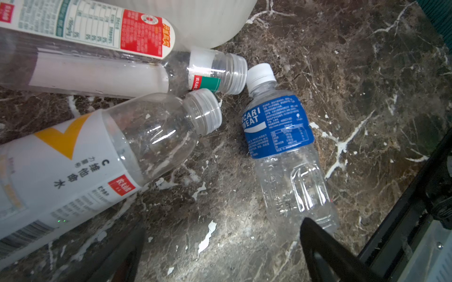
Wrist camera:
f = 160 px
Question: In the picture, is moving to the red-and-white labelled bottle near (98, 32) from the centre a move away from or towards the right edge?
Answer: away from

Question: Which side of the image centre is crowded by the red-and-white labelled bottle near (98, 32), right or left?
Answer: left

